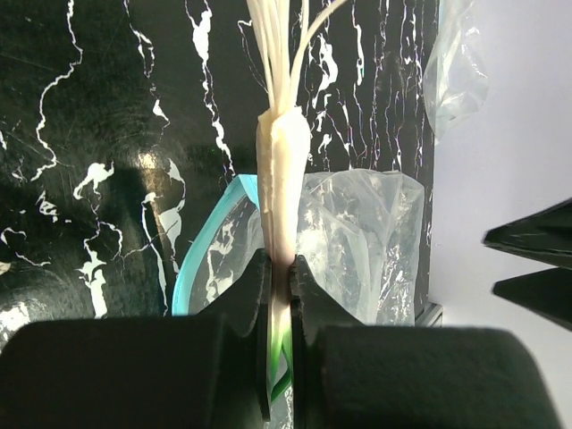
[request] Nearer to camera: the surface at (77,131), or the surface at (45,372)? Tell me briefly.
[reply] I'd say the surface at (45,372).
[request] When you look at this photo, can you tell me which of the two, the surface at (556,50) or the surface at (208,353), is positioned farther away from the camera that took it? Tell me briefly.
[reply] It would be the surface at (556,50).
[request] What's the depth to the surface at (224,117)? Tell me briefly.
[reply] 0.219 metres from the camera.
